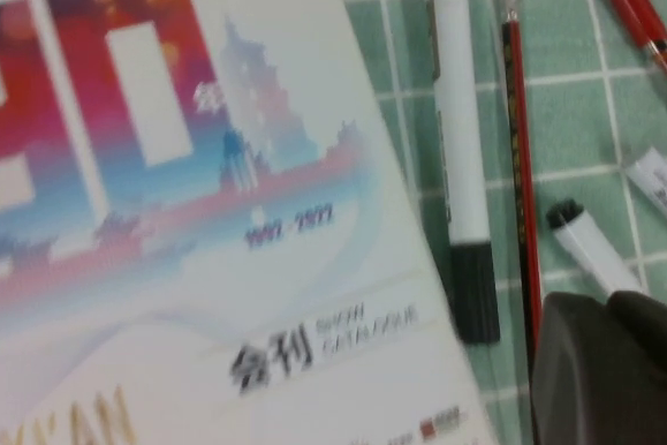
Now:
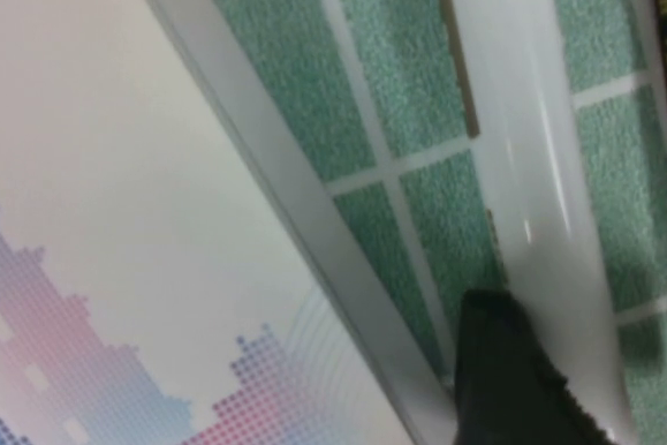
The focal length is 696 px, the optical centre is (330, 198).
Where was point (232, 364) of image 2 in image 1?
[338, 132]
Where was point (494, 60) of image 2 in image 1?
[446, 60]
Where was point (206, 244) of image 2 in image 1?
[338, 84]
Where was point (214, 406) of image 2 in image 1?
[327, 149]
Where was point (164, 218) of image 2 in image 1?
[325, 69]
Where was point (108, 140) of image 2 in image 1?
[312, 36]
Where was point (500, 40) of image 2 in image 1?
[449, 53]
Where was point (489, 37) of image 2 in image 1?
[445, 51]
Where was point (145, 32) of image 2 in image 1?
[334, 3]
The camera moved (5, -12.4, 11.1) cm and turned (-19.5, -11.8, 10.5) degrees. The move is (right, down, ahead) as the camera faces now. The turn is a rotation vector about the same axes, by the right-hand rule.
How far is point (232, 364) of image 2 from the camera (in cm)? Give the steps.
In image 1: (338, 132)
Lens distortion: small
With the camera's turn undone = (338, 132) rotated by (19.5, 11.8, -10.5) degrees = (455, -144)
Disparity in y = -144 - 364 = -508 px
Pixels from centre = -144 - 198 = -342 px
Depth = (focal length * move down - pixels from centre * move ahead) / disparity = (696 * (-12.4) - (-342) * 11.1) / (-508) = (-8630.4 - (-3796.2)) / (-508) = -4834.2 / (-508) = 9.5 cm
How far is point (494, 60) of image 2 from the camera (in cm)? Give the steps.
In image 1: (446, 60)
Lens distortion: small
With the camera's turn undone = (446, 60) rotated by (19.5, 11.8, -10.5) degrees = (573, -272)
Disparity in y = -272 - 60 = -332 px
Pixels from centre = -272 - 198 = -470 px
Depth = (focal length * move down - pixels from centre * move ahead) / disparity = (696 * (-12.4) - (-470) * 11.1) / (-332) = (-8630.4 - (-5217)) / (-332) = -3413.4 / (-332) = 10.3 cm
